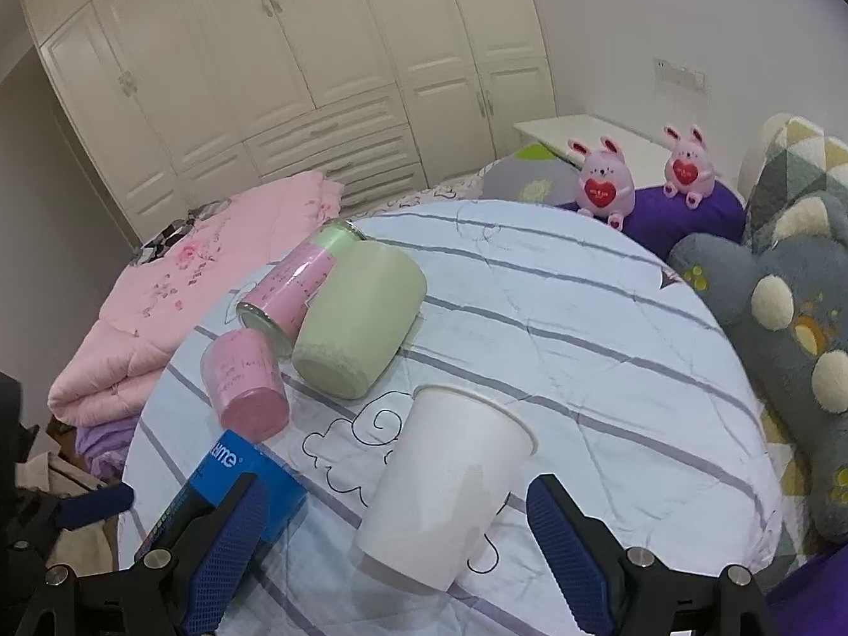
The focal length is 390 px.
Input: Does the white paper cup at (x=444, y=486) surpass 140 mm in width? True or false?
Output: false
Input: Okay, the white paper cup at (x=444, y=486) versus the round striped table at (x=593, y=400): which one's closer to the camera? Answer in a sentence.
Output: Between the white paper cup at (x=444, y=486) and the round striped table at (x=593, y=400), the lens is nearest to the white paper cup.
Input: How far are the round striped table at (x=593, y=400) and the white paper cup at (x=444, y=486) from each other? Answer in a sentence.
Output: The distance of the round striped table at (x=593, y=400) from the white paper cup at (x=444, y=486) is about 126 mm.
